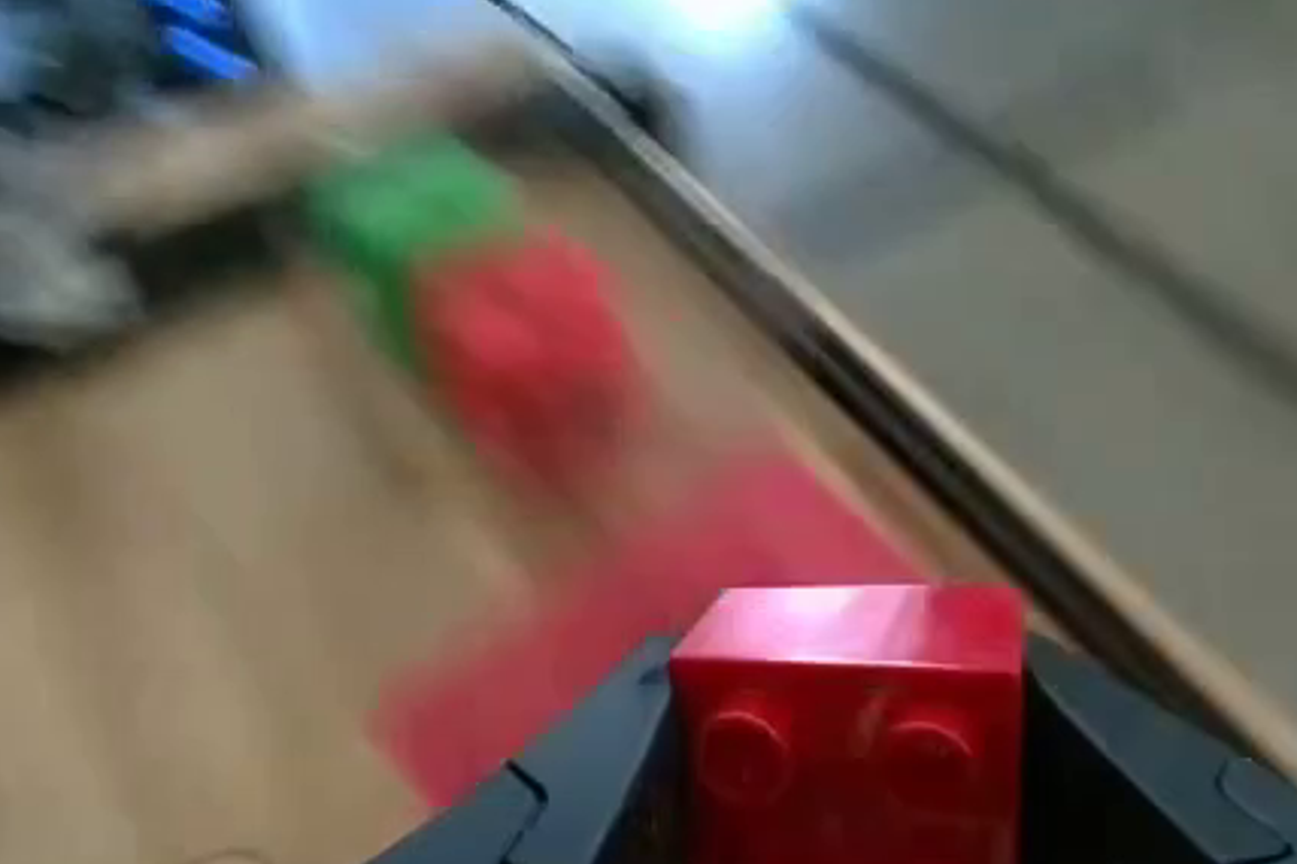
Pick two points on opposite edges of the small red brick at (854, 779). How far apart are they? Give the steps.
Real span ≈ 2.9 cm
Endpoints: (692, 779), (1019, 779)
Span in the image = 1019 − 692 = 327 px
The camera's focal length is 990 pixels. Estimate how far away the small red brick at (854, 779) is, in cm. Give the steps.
Distance = focal length × real span / span in the image = 990 × 2.9 / 327 = 8.8 cm
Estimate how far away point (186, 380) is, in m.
0.527
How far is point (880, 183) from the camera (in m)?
1.938
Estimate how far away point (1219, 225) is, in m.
1.840
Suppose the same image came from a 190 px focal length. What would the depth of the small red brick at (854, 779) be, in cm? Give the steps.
Distance = focal length × real span / span in the image = 190 × 2.9 / 327 = 1.7 cm
